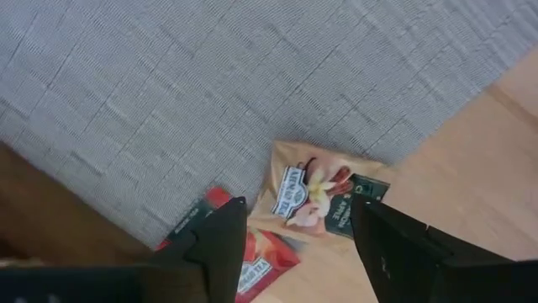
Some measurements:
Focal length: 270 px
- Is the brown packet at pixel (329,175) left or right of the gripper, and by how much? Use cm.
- Should be 2.5 cm right.
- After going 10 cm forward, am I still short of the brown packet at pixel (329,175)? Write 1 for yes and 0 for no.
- 0
